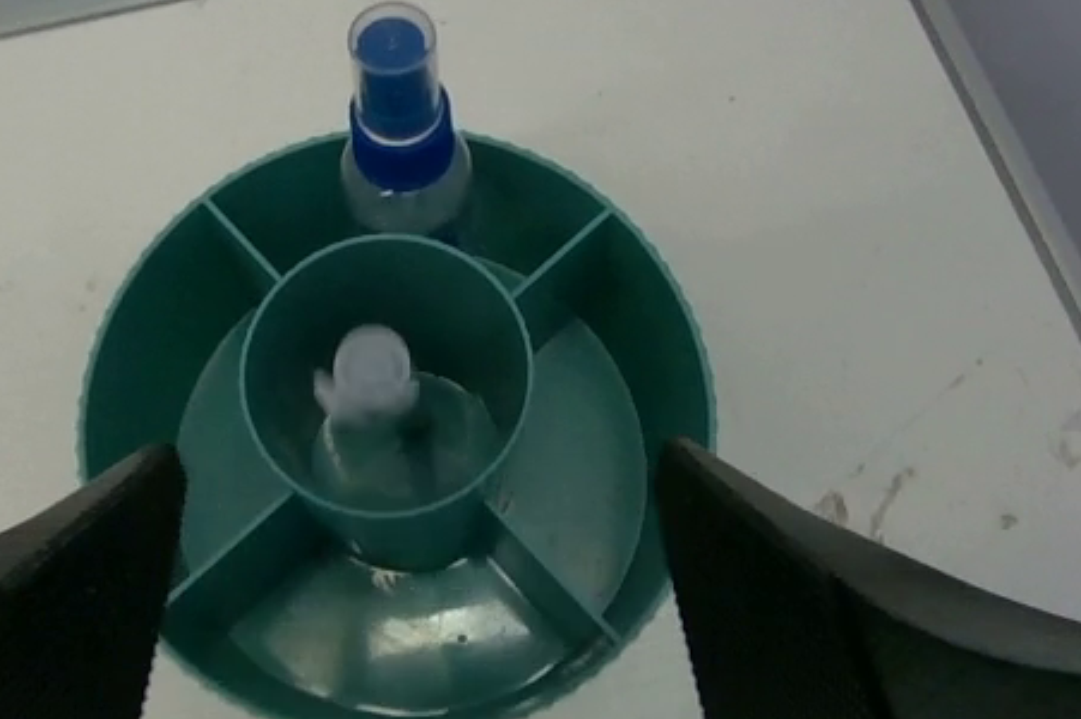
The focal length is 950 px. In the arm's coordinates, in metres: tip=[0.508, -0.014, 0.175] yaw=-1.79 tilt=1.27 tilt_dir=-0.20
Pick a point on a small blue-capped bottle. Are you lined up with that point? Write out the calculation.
Small blue-capped bottle: pixel (406, 168)
Where the gripper would land if lowered straight down: (434, 515)
Gap right in the image ≈ -0.005 m
Gap up in the image ≈ 0.069 m
Image right, in the arm's axes = (cos(yaw), sin(yaw)) = (cos(-1.79), sin(-1.79)) = (-0.217, -0.976)
Image up, in the arm's axes = (-sin(yaw), cos(yaw)) = (0.976, -0.217)
Move = gap right × image right + gap up × image up = -0.005 × (-0.217, -0.976) + 0.069 × (0.976, -0.217) = (0.068, -0.010) m
Target = tip + move = (0.508, -0.014) + (0.068, -0.010) = (0.576, -0.024) m
Distance to move = √(0.068² + (-0.010)²) = 0.069 m
Lined up (within 0.02 m)? 0.069 ≥ 0.02, so no
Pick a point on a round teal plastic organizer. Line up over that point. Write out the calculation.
Round teal plastic organizer: pixel (439, 617)
Where the gripper would land if lowered straight down: (434, 515)
Gap right in the image ≈ -0.002 m
Gap up in the image ≈ -0.014 m
Image right, in the arm's axes = (cos(yaw), sin(yaw)) = (cos(-1.79), sin(-1.79)) = (-0.217, -0.976)
Image up, in the arm's axes = (-sin(yaw), cos(yaw)) = (0.976, -0.217)
Move = gap right × image right + gap up × image up = -0.002 × (-0.217, -0.976) + (-0.014) × (0.976, -0.217) = (-0.013, 0.005) m
Target = tip + move = (0.508, -0.014) + (-0.013, 0.005) = (0.495, -0.009) m
Distance to move = √((-0.013)² + 0.005²) = 0.014 m
Lined up before moving (within 0.02 m)? 0.014 < 0.02, so yes
